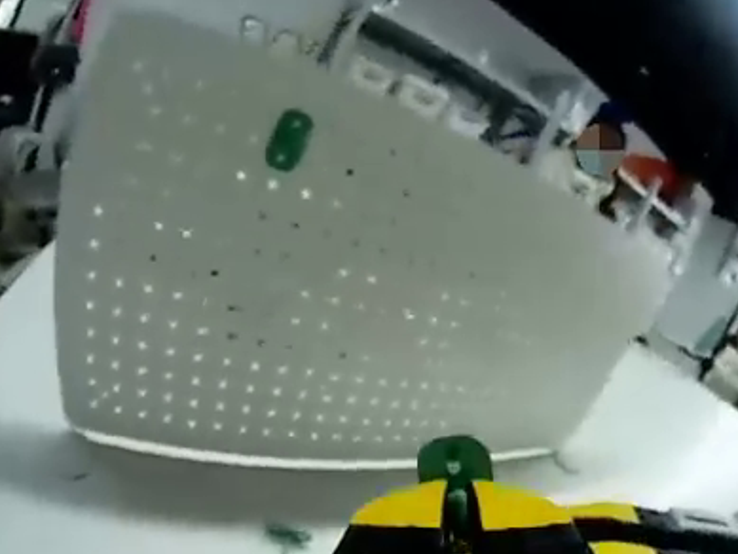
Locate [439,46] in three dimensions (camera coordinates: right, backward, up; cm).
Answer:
(34.4, -205.7, 134.6)

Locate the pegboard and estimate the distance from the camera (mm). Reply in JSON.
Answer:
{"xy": [353, 304], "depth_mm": 348}

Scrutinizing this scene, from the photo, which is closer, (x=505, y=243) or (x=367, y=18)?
(x=505, y=243)

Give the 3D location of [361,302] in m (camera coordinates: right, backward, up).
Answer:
(-0.007, -0.349, -0.022)

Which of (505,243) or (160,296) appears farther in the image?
(505,243)

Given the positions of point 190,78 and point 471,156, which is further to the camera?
point 471,156

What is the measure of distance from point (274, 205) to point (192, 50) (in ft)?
0.434

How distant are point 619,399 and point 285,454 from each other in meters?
0.931

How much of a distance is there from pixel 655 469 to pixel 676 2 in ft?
8.986

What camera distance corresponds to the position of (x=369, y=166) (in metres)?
0.301

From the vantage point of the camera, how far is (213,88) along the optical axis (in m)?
0.243

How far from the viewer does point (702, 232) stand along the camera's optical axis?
12.678 ft

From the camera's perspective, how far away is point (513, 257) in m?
0.379

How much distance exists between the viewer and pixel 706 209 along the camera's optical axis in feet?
12.166

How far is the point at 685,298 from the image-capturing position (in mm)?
3882

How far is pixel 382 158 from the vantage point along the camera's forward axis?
30.1 cm

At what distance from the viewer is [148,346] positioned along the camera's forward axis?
0.303m

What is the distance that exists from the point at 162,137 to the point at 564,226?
37.9 centimetres
